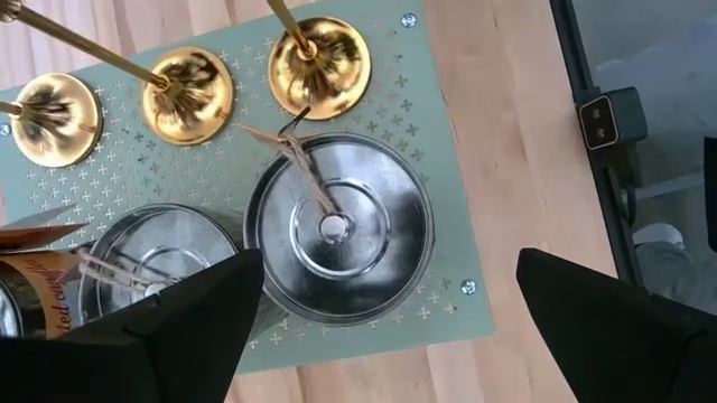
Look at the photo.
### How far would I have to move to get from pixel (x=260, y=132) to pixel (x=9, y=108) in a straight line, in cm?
About 16.0 centimetres

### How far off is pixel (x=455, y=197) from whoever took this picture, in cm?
About 22.2 centimetres

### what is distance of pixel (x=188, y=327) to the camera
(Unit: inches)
About 2.7 inches

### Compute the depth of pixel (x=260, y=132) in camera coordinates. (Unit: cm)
About 23.7 centimetres

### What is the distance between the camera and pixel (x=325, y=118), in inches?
About 9.1 inches

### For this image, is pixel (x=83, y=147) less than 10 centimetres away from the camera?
No

